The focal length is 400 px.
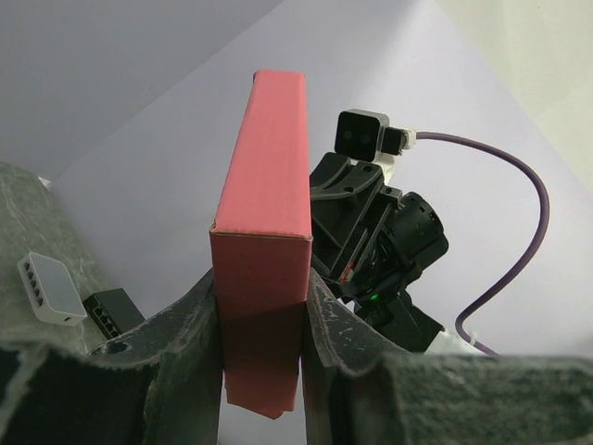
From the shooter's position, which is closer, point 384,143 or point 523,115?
point 384,143

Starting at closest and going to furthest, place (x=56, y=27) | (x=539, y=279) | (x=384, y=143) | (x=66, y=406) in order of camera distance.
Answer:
(x=66, y=406), (x=384, y=143), (x=56, y=27), (x=539, y=279)

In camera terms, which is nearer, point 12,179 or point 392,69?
point 12,179

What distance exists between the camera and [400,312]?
0.386 m

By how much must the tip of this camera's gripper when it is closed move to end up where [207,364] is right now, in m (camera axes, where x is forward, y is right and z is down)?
(-0.059, -0.009, 0.014)

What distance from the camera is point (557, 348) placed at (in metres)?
0.794

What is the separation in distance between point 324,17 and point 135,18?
15.73 inches

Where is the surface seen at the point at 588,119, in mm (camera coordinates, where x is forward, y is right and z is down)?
(897, 645, -228)

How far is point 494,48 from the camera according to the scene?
911 mm

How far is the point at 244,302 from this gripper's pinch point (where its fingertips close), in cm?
3.9

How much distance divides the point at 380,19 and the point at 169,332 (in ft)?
3.002

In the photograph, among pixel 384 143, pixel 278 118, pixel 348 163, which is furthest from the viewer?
pixel 384 143

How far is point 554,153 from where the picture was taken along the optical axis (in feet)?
2.748

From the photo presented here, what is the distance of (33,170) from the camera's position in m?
0.766

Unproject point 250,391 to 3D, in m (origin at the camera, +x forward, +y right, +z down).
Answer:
(0.137, -0.016, 0.059)

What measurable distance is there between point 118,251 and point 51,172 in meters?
0.216

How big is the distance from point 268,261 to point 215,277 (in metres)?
0.015

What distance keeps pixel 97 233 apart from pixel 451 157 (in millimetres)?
745

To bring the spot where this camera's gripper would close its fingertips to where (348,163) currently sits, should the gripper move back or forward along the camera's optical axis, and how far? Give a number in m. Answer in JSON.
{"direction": "forward", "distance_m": 0.192}

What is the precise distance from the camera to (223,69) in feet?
2.776

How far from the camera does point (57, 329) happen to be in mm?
519

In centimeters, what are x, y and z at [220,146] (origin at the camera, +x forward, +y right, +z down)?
(82.4, -15.7, -15.6)

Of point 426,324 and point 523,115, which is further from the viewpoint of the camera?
point 523,115

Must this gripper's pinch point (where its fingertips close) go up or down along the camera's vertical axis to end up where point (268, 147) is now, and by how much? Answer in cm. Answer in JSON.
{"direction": "up", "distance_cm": 4.3}

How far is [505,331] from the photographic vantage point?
0.793m

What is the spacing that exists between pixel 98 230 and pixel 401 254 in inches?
26.18

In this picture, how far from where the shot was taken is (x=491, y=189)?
82.4 cm
